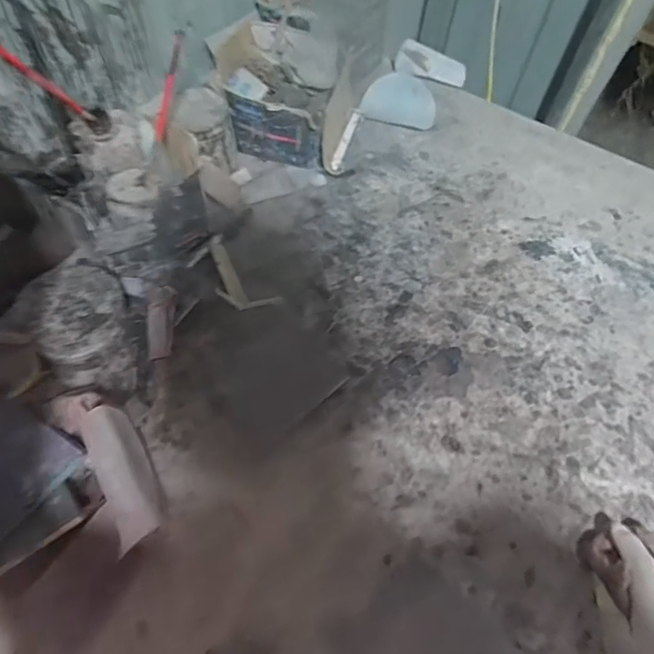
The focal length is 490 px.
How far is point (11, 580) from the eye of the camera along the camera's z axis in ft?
1.356

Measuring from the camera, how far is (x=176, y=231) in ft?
1.899

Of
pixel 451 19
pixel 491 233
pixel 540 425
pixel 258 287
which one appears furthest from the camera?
pixel 451 19

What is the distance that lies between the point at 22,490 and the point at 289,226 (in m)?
0.411

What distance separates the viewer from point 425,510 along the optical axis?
18.98 inches

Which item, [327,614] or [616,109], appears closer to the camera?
[327,614]

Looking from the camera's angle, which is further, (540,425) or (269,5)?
(269,5)

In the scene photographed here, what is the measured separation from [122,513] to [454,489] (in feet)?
1.011

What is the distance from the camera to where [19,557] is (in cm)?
41.3

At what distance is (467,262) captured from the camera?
2.089 ft

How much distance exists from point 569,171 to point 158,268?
59.0 centimetres

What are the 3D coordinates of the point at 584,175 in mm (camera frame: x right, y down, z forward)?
(368, -218, 708)

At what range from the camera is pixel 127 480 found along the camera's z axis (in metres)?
0.417

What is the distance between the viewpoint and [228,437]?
511mm

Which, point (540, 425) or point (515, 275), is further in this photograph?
point (515, 275)

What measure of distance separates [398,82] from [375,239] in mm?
296

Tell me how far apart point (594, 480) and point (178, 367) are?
452 millimetres

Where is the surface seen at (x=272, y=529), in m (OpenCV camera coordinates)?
(-0.051, 0.190, 0.465)

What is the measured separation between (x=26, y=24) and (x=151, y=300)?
29.0cm

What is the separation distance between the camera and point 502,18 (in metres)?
1.158

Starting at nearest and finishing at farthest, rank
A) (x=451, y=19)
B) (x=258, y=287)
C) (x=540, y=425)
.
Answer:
(x=540, y=425) < (x=258, y=287) < (x=451, y=19)

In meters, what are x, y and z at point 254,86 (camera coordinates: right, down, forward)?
(-0.095, -0.314, 0.646)

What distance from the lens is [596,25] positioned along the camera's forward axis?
3.353ft
